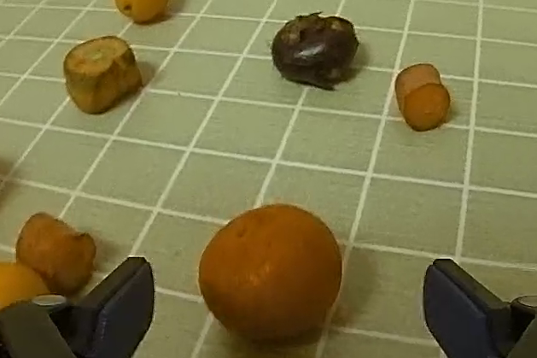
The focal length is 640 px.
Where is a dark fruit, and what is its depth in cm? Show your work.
Location: (315, 49)
Opposite edges: (274, 38), (353, 58)
Size in the image = sqrt((353 - 274)**2 + (58 - 38)**2) = 81 px
True size ~ 3.7 cm
Distance from the camera = focal length * true size / size in the image = 640 * 3.7 / 81 = 29.2 cm
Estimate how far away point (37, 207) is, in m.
0.246
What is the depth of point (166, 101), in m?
0.293
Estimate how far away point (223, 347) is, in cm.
19.3
